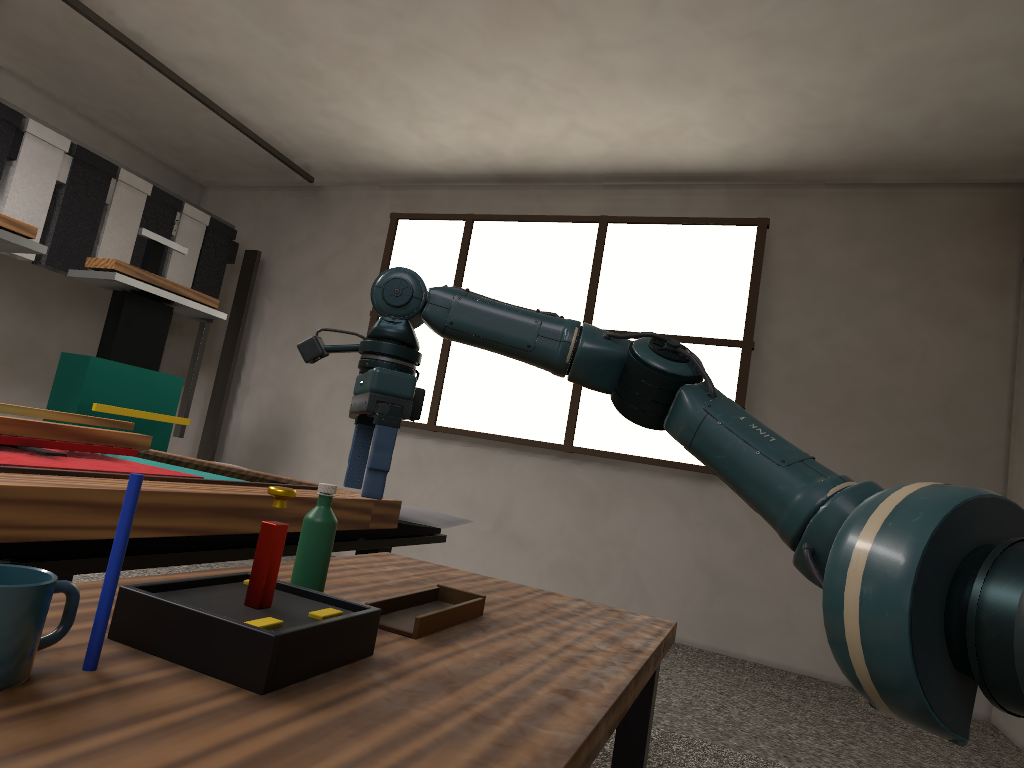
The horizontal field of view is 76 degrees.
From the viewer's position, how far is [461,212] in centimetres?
614.7

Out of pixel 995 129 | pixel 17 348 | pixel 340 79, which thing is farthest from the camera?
pixel 17 348

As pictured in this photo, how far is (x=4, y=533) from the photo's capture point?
3.340ft

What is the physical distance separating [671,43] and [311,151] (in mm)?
3581

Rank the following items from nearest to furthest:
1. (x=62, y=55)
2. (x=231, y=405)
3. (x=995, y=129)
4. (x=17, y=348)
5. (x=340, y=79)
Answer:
(x=995, y=129) < (x=340, y=79) < (x=62, y=55) < (x=17, y=348) < (x=231, y=405)

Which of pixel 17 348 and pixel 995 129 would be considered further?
pixel 17 348

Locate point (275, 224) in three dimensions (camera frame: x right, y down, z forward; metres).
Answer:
(-2.512, -1.694, 6.939)

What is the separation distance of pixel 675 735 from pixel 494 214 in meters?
4.35

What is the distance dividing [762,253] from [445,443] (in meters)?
3.02

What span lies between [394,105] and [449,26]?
3.741ft

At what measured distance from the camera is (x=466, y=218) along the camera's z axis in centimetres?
593.8

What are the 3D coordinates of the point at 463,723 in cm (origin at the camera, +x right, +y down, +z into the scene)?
(-4.6, 32.4, 62.4)

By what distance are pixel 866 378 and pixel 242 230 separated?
6.19m

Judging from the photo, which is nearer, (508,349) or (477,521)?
(508,349)

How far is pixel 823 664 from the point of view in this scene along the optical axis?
4452mm

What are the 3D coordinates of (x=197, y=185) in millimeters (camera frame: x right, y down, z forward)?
(-3531, -2229, 7336)

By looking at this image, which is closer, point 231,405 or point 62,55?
point 62,55

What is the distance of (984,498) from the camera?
46.5 centimetres

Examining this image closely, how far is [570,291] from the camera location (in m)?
5.49

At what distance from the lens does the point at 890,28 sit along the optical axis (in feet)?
11.12

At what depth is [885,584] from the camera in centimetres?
44.3

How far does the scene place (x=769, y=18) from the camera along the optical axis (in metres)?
3.46

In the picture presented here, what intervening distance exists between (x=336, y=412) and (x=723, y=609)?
12.430 feet
